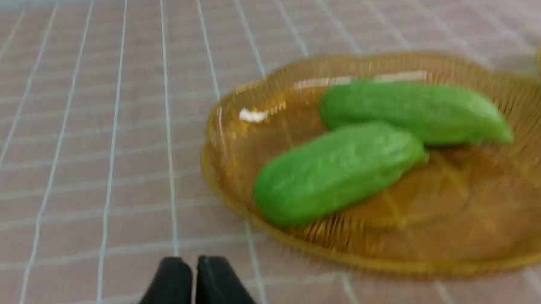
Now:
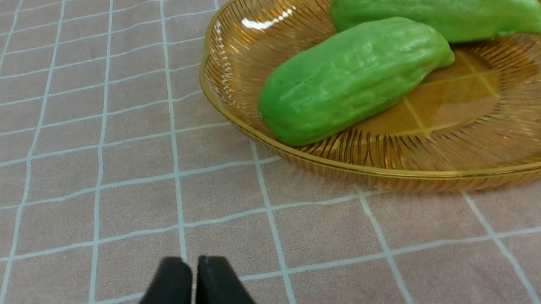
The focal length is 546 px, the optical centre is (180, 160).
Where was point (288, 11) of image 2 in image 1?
[282, 104]
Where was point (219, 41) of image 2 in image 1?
[219, 127]
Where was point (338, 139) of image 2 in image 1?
[323, 222]
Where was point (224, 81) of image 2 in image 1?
[222, 164]
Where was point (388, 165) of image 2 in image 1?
[367, 250]
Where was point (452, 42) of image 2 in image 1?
[427, 144]
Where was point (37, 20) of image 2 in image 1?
[49, 88]
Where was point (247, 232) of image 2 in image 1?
hidden
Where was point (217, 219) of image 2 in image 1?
hidden
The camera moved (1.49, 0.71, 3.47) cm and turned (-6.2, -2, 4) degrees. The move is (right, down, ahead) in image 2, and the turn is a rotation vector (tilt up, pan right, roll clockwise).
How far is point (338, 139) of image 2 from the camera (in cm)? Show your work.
In image 1: (323, 222)
Lens distortion: small
Without the rotation = (323, 222) rotated by (6.2, 2, -4) degrees = (345, 152)
Parallax in y = 152 - 139 = 13 px
Pixels from centre = 152 - 160 = -8 px
Depth = (focal length * move down - pixels from centre * move ahead) / parallax = (546 * 0.71 - (-8) * 3.47) / 13 = (387.66 - (-27.76)) / 13 = 415.42 / 13 = 32.0 cm
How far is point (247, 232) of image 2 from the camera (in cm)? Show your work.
In image 1: hidden, so can't triangulate
Depth ≈ 28.3 cm
